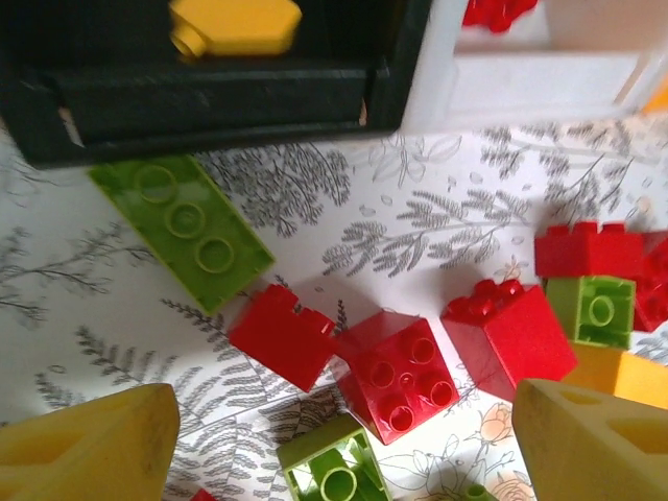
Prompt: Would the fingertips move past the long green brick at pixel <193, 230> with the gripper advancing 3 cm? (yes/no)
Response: No

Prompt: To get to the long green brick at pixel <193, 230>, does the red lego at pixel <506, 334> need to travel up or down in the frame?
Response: Up

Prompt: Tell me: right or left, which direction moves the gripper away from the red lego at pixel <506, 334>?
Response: Left

